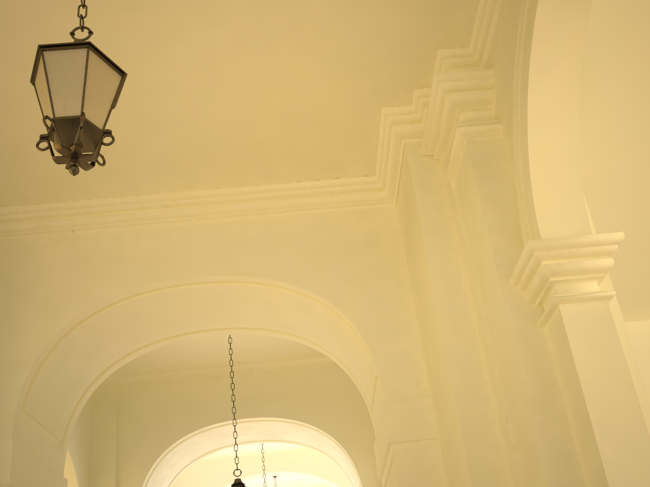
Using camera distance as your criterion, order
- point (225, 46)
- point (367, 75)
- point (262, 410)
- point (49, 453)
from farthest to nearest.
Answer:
point (262, 410)
point (49, 453)
point (367, 75)
point (225, 46)

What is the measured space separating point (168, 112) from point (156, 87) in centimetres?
31

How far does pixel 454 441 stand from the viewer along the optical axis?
563 cm

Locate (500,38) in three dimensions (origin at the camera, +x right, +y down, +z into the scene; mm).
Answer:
(1436, -1644, 5952)

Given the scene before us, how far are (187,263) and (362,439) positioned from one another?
4.97 meters

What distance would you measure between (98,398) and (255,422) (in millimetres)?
2617

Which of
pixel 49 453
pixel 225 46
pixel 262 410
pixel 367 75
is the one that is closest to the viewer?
pixel 225 46

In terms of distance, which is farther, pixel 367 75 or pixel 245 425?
pixel 245 425

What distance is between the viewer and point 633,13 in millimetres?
6515

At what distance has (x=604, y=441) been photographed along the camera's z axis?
4.17 m

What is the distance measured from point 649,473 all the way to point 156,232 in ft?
18.1

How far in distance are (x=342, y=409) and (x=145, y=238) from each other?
198 inches

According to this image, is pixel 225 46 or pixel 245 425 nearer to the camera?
pixel 225 46

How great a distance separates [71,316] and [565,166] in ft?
16.3

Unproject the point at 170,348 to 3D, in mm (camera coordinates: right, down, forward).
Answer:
(-2443, 1652, 10792)

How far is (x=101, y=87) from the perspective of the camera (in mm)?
3740

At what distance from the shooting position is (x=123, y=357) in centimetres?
824

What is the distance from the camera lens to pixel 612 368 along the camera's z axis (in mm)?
4451

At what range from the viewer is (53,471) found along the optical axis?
7.17m

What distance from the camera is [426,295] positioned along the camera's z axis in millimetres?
6416

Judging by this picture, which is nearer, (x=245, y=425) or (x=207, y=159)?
(x=207, y=159)

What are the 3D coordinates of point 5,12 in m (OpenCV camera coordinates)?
(-2.47, -1.75, 5.76)

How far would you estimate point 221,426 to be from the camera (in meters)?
11.2
